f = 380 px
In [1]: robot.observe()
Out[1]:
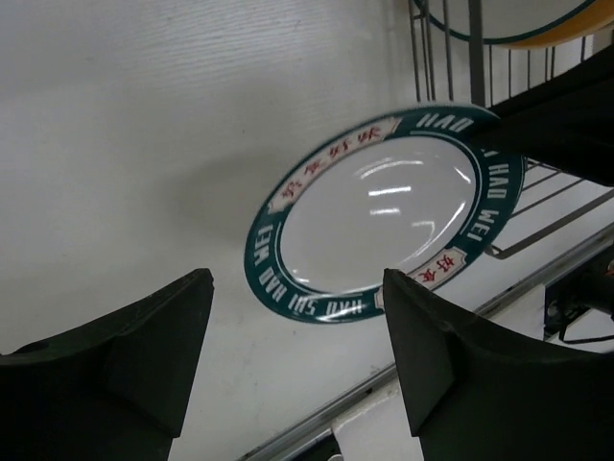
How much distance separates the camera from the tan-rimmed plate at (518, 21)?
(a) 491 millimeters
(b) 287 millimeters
(b) 287 millimeters
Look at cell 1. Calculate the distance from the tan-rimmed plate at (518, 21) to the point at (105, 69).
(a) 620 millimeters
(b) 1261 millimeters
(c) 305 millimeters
(c) 305 millimeters
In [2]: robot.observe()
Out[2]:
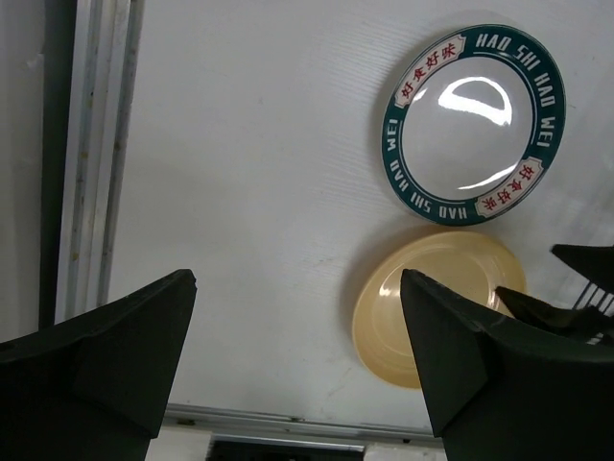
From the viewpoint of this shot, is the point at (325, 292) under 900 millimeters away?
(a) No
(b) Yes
(b) Yes
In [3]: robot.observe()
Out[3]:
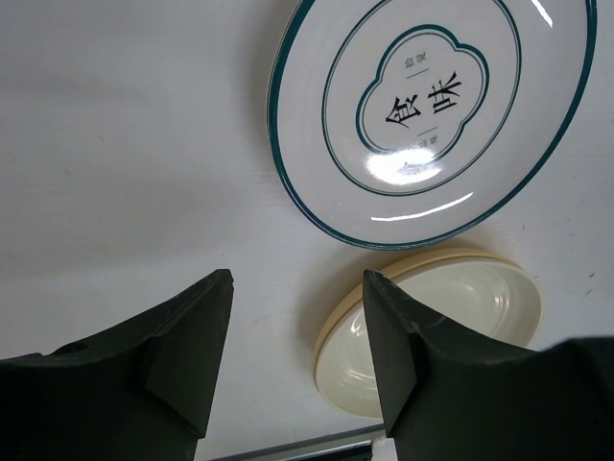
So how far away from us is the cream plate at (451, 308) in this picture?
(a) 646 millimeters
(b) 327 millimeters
(b) 327 millimeters
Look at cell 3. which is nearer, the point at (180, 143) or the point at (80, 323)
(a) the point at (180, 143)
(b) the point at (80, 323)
(a) the point at (180, 143)
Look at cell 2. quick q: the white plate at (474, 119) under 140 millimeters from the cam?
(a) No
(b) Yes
(a) No
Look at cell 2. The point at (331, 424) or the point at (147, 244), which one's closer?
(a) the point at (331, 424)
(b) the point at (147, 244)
(b) the point at (147, 244)
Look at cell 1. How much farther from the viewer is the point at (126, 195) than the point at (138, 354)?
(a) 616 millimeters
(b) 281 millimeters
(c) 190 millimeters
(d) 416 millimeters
(c) 190 millimeters
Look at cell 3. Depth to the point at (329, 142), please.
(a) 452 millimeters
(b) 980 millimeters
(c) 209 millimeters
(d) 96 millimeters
(c) 209 millimeters
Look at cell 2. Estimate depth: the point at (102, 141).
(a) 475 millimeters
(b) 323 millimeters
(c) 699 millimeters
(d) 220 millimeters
(b) 323 millimeters
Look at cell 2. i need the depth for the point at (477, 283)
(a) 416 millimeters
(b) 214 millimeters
(a) 416 millimeters
